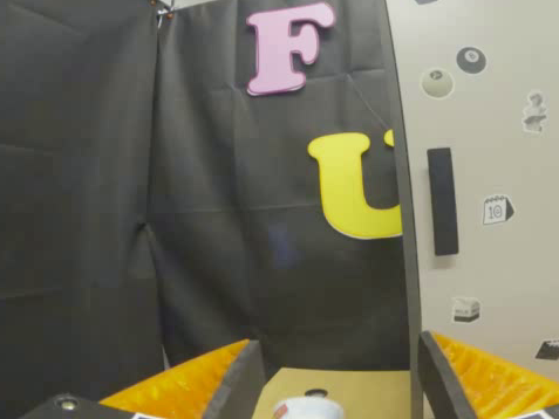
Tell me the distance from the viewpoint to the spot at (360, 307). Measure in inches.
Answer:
Around 40.4 in.
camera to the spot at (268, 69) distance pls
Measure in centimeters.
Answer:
Around 114.2 cm.
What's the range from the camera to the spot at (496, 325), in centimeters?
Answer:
Around 42.1 cm.
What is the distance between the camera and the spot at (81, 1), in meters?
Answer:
Around 0.922 m.
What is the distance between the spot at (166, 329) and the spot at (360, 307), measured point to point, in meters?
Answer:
Around 0.650 m.
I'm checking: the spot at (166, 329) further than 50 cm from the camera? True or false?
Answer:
True.
